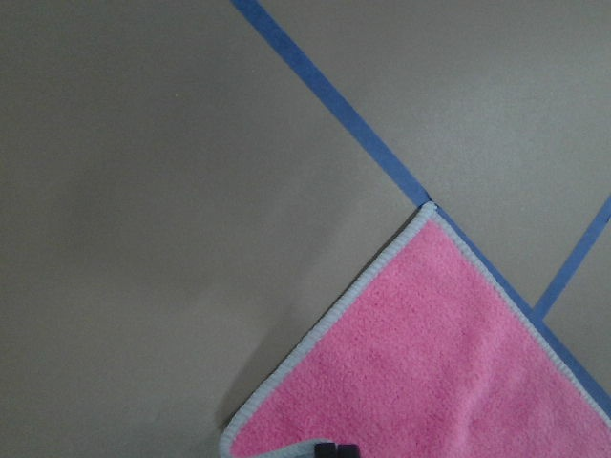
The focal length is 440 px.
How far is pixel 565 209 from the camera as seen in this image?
0.265 meters

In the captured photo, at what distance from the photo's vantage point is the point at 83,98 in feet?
0.620

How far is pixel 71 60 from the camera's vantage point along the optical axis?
18.8 cm

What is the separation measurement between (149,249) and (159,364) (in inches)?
2.04

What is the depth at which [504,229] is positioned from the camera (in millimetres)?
252

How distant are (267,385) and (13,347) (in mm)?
110

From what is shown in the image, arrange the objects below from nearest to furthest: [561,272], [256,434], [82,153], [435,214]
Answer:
[82,153], [256,434], [435,214], [561,272]

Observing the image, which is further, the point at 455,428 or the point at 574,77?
the point at 574,77

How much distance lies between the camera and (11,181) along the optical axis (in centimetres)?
18.2

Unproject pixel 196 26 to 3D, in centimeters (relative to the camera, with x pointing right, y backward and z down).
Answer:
(-5.0, -20.2, -9.4)

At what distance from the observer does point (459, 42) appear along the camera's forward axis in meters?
0.243

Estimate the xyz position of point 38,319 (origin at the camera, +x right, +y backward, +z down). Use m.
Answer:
(-0.112, -0.185, 0.037)

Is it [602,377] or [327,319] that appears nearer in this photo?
[327,319]

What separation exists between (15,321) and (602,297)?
31.9cm

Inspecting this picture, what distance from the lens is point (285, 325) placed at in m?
0.216

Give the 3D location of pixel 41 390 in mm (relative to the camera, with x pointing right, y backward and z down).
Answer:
(-111, -186, 67)

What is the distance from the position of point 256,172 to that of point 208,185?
0.077 ft

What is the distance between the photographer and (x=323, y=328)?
0.725 feet

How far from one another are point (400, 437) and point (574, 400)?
0.119 meters

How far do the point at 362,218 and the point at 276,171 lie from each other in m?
0.051

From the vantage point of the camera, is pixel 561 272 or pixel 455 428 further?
pixel 561 272

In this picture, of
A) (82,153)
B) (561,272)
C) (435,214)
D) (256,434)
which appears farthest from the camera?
(561,272)

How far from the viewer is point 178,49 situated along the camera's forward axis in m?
0.200
